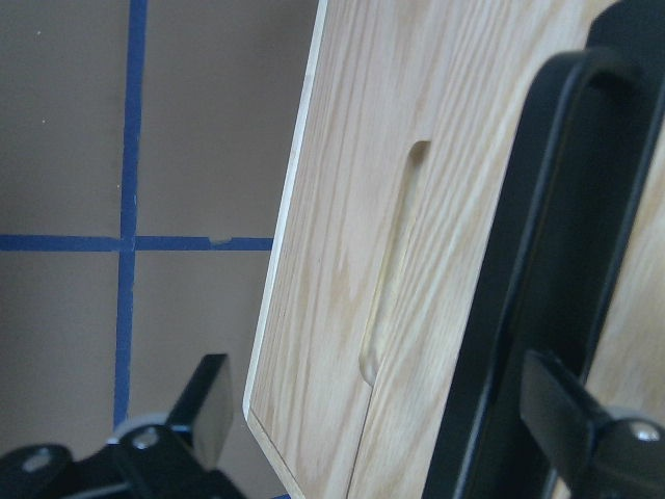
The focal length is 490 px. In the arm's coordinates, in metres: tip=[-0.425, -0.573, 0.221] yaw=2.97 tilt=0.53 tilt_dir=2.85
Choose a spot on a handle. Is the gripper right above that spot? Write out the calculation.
Handle: at (540, 261)
Spot straight below the gripper: (207, 232)
Offset right in the picture ≈ 0.035 m
Offset up in the picture ≈ 0.038 m (measured parallel to the ground, though from here the point appears below the landing spot)
Picture right, in the arm's axes = (cos(yaw), sin(yaw)) = (cos(2.97), sin(2.97)) = (-0.985, 0.171)
Picture up, in the arm's axes = (-sin(yaw), cos(yaw)) = (-0.171, -0.985)
Move = offset right * picture right + offset up * picture up = 0.035 * (-0.985, 0.171) + 0.038 * (-0.171, -0.985) = (-0.041, -0.031) m
New position = tip + move = (-0.425, -0.573) + (-0.041, -0.031) = (-0.466, -0.604) m
Length of the move = sqrt((-0.041)^2 + (-0.031)^2) = 0.051 m
Lined up (within 0.02 m)? 0.051 >= 0.02, so no
